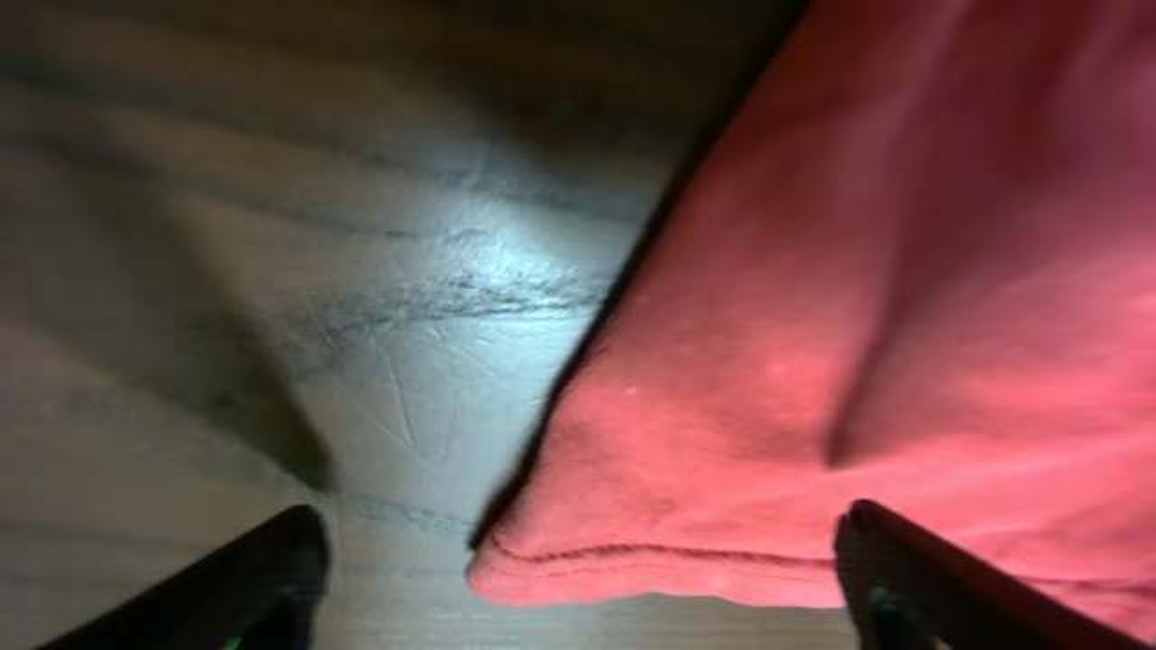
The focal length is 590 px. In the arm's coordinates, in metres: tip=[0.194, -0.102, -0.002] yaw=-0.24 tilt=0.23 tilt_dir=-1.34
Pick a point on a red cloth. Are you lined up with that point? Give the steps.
Red cloth: pixel (876, 342)
Spot straight below the gripper: (572, 494)
Gap right in the picture: about 0.046 m
Gap up in the picture: about 0.030 m
Picture right, in the arm's axes = (cos(yaw), sin(yaw)) = (cos(-0.24), sin(-0.24)) = (0.971, -0.238)
Picture up, in the arm's axes = (-sin(yaw), cos(yaw)) = (0.238, 0.971)
Move = gap right * picture right + gap up * picture up = 0.046 * (0.971, -0.238) + 0.030 * (0.238, 0.971) = (0.052, 0.018) m
New position = tip + move = (0.194, -0.102) + (0.052, 0.018) = (0.246, -0.084) m
Distance to move = sqrt(0.052^2 + 0.018^2) = 0.055 m
Lined up (within 0.02 m)? 0.055 >= 0.02, so no
